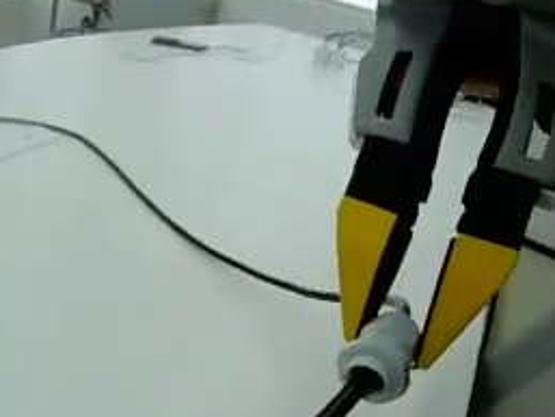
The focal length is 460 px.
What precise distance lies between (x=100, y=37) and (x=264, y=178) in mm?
957

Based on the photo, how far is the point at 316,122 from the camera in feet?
2.811

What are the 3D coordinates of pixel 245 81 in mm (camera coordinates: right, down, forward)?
(-79, -294, 1028)

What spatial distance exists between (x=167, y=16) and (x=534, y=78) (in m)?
1.915

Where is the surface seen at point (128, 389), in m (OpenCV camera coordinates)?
(-0.102, 0.118, 0.275)

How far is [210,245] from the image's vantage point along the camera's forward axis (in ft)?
1.445

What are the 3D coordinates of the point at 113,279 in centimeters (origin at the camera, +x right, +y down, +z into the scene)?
(-14.0, 5.8, 36.7)

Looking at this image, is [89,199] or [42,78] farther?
[42,78]

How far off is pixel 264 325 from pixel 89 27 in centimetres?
307.8

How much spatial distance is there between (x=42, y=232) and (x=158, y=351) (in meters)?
0.186

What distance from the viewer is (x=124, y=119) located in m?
0.682

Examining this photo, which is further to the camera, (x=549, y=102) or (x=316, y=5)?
(x=316, y=5)

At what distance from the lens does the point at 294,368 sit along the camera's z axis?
1.054 feet

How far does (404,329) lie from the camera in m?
0.147

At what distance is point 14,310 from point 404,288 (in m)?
0.357

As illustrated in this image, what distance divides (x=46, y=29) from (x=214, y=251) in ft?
11.868

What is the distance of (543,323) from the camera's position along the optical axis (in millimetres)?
319

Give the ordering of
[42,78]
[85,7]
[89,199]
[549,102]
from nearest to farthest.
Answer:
[549,102] → [89,199] → [42,78] → [85,7]

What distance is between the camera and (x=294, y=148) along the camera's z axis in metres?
0.709

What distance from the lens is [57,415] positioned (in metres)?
0.243

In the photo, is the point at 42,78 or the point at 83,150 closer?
the point at 83,150

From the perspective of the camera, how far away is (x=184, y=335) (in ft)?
1.080

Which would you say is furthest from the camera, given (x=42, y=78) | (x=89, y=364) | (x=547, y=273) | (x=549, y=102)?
(x=547, y=273)
